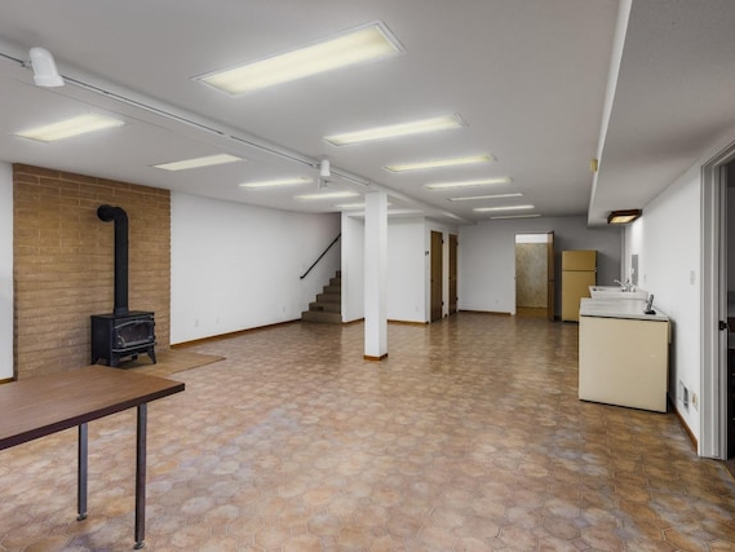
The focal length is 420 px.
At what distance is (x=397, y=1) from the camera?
1.85 metres

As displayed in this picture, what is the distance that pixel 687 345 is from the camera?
3445 mm

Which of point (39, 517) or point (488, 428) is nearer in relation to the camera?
point (39, 517)

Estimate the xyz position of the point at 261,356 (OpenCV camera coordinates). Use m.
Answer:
(-1.59, 1.21, 6.37)

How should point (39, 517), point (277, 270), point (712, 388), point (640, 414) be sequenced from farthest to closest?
point (277, 270), point (640, 414), point (712, 388), point (39, 517)

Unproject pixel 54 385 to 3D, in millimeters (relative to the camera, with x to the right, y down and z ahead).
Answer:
(-1598, 563, 2196)

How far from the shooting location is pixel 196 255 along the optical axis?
7433mm

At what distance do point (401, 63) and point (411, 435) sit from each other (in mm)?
2731

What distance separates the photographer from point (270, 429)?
11.7ft

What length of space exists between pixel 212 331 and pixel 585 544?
6908 mm

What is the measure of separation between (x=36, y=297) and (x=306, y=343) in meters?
3.78

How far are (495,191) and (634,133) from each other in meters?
4.21

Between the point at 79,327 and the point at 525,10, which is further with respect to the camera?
the point at 79,327

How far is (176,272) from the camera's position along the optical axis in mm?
7072

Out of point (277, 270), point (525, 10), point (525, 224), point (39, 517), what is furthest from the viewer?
point (525, 224)

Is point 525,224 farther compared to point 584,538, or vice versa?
point 525,224

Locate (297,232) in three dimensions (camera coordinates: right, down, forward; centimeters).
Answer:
(-162, -103, 986)

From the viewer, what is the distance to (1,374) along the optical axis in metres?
5.01

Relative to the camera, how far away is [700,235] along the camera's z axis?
2985 mm

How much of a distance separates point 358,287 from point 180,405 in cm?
614

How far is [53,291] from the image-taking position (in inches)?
213

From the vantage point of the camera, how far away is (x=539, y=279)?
12.2 m

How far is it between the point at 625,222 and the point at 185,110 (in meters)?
7.52
